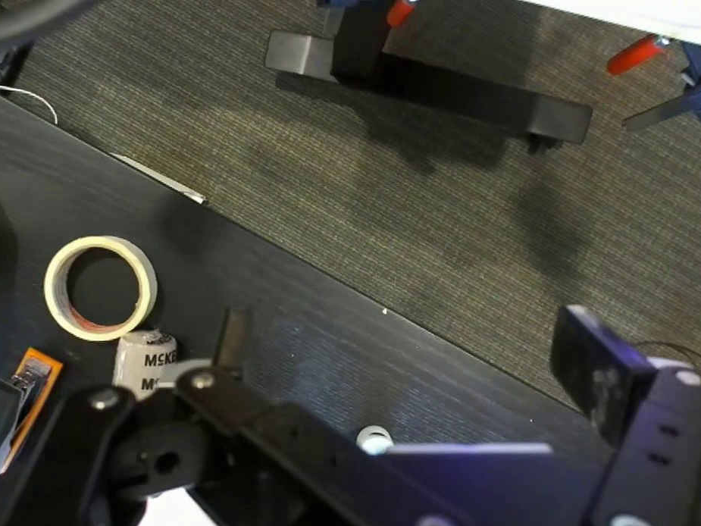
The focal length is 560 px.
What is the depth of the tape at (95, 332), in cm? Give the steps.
True size ≈ 9.9 cm
Opposite edges: (44, 288), (157, 288)
Size in the image = 157 - 44 = 113 px
Depth = focal length · true size / size in the image = 560 · 9.9 / 113 = 49.1 cm
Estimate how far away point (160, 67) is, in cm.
121.2
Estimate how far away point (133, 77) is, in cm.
121.7
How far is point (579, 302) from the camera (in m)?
1.242
